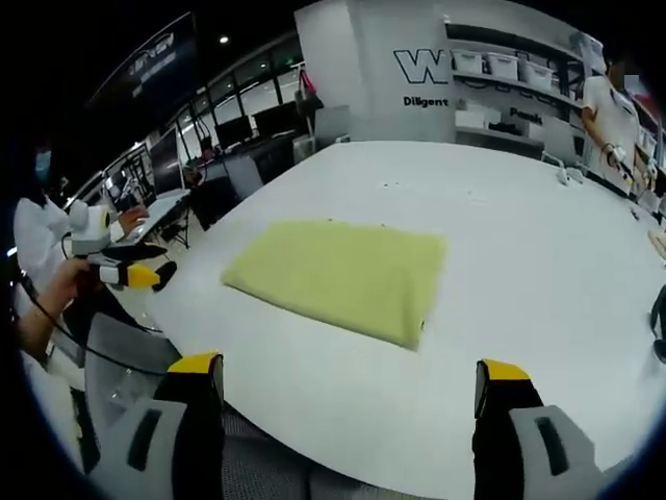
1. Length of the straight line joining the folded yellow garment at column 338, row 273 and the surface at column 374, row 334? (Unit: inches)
Estimated: 4.8 inches.
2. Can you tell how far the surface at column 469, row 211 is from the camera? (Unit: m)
Approximately 0.416 meters.
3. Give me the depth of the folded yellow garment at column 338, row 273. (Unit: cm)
34.4 centimeters from the camera.
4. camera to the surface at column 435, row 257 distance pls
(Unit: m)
0.331 meters.
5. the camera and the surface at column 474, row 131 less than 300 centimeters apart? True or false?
True.
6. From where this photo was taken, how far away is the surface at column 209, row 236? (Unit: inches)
Its depth is about 21.8 inches.
